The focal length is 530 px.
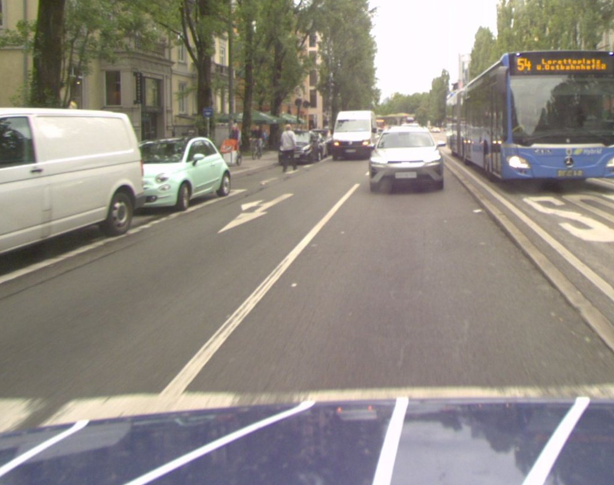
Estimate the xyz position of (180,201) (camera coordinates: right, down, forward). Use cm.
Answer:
(-235, -87, 1114)

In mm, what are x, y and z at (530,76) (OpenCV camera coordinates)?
(4635, -3337, 10029)

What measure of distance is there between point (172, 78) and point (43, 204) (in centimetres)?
2784

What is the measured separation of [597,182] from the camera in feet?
33.0

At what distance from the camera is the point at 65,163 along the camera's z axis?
304 inches

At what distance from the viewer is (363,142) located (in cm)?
2559

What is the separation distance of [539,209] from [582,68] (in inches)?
129

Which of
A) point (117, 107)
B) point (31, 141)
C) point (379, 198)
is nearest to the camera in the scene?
point (31, 141)

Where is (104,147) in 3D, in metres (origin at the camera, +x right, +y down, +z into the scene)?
(-2.96, -1.48, 8.61)

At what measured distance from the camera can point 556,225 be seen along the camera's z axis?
7.66 meters

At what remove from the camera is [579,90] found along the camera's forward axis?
9878mm

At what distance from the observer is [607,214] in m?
8.11

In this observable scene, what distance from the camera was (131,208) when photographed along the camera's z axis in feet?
30.6

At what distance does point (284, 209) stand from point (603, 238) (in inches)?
262

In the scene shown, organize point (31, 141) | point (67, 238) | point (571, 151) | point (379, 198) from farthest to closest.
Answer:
point (379, 198)
point (571, 151)
point (67, 238)
point (31, 141)

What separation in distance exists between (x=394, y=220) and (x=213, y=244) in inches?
122

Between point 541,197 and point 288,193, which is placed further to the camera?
point 288,193

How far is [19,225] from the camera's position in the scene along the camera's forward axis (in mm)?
6923

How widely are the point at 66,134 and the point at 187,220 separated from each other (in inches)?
134

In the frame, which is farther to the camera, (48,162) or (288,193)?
(288,193)

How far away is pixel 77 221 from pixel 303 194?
657 centimetres

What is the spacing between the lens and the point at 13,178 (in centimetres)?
688
